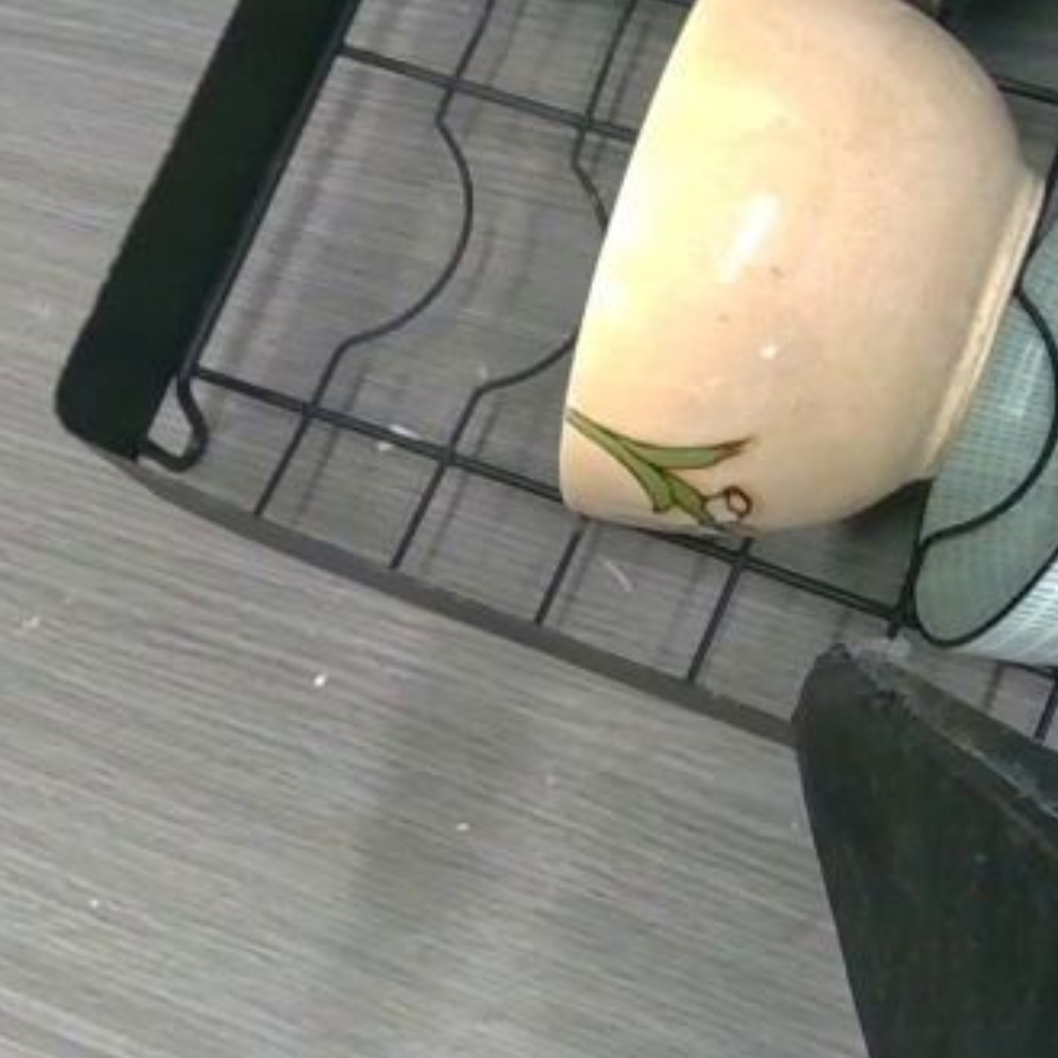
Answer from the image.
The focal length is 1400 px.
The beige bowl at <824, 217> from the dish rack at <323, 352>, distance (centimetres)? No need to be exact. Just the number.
16
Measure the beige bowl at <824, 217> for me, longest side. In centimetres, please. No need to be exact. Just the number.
10
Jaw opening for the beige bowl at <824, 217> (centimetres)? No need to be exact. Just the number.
7
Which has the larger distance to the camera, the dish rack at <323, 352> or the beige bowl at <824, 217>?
dish rack
